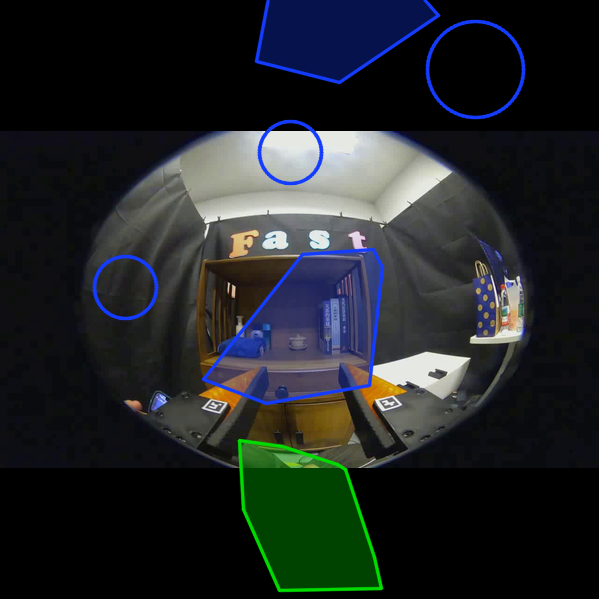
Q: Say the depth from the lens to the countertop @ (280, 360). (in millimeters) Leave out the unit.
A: 538
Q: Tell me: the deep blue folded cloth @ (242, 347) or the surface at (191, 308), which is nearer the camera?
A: deep blue folded cloth @ (242, 347)
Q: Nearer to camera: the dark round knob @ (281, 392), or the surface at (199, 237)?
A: dark round knob @ (281, 392)
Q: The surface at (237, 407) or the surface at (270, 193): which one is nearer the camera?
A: surface at (237, 407)
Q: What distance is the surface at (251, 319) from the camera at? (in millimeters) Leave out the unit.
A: 810
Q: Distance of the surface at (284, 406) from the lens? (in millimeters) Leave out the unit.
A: 410
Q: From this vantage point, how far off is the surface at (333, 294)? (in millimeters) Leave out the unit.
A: 860
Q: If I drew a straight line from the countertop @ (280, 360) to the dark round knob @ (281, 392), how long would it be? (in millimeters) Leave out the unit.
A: 178
